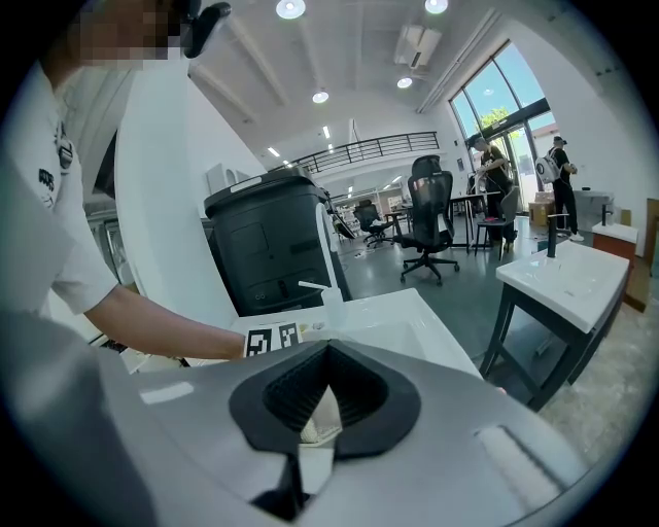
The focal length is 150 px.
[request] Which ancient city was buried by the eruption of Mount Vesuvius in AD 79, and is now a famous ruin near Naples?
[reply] It was Pompeii.
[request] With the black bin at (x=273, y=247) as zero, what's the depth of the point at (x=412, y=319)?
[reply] That's about -10.5in.
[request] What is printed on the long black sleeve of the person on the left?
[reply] The sleeve is white and short.
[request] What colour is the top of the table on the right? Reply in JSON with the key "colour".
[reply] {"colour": "white"}
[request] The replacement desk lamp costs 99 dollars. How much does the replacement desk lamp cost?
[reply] 99 dollars
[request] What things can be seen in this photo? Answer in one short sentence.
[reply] There are people, office chairs, tables, a large black bin, a railing, ceiling lights and a tall window.
